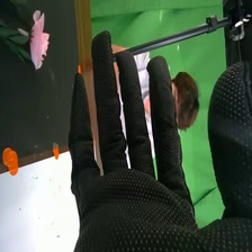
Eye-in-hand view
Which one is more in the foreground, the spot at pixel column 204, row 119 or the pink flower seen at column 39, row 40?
The pink flower seen at column 39, row 40 is closer.
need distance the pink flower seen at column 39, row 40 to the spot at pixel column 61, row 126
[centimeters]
9.8 cm
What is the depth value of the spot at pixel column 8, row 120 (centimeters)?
15.5 cm.
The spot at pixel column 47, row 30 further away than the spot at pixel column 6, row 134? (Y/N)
Y.
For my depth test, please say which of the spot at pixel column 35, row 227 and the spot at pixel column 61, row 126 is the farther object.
The spot at pixel column 61, row 126.
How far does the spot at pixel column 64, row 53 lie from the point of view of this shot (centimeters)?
Roughly 29.0 cm from the viewpoint.
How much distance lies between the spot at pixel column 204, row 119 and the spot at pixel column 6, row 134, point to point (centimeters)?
It's about 140.7 cm.
